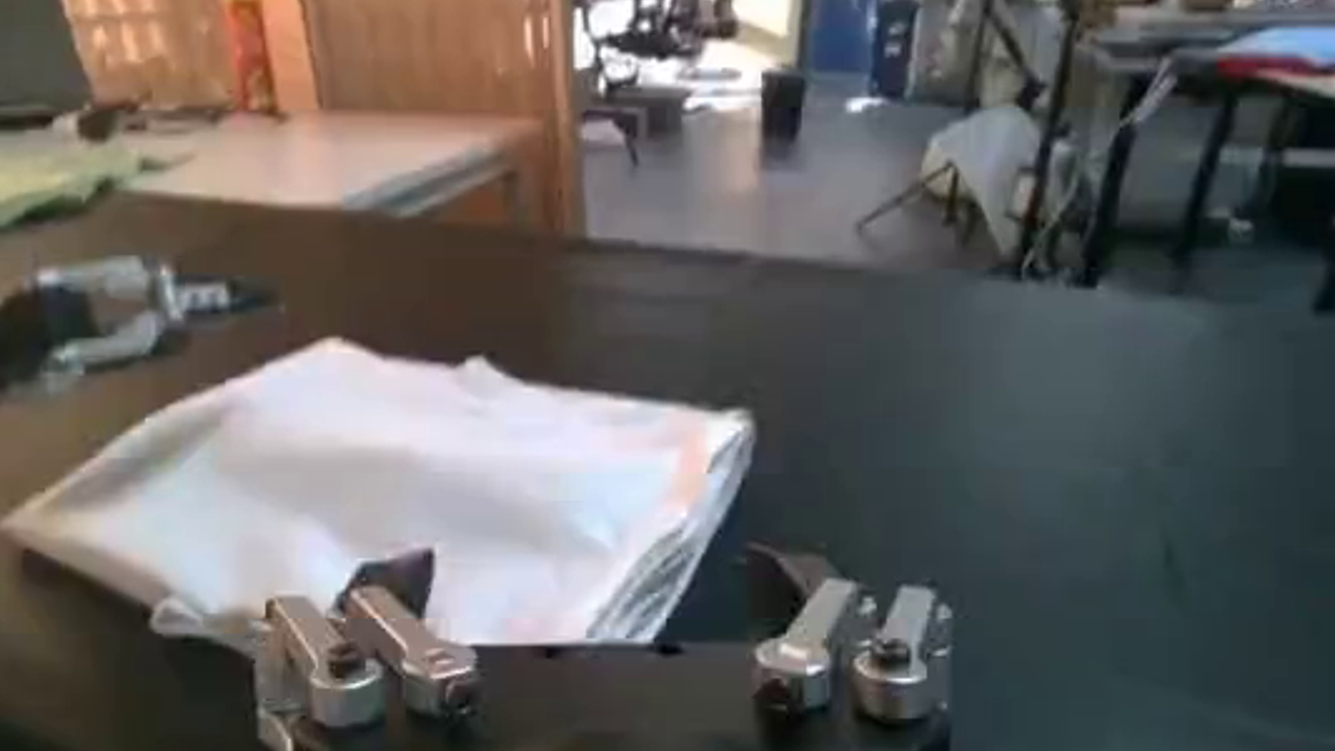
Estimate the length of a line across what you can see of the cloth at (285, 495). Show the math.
Physical size ≈ 33.2 cm
Endpoints: (30, 501), (736, 485)
Apparent size = sqrt((736 - 30)^2 + (501 - 485)^2) = 706 px
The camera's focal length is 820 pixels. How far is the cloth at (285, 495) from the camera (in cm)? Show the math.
Distance = focal length * physical size / apparent size = 820 * 33.2 / 706 = 38.6 cm
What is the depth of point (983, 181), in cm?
298.5
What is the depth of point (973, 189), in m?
2.976
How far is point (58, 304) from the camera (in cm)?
32.9
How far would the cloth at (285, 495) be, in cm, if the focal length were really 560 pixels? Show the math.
Distance = focal length * physical size / apparent size = 560 * 33.2 / 706 = 26.3 cm
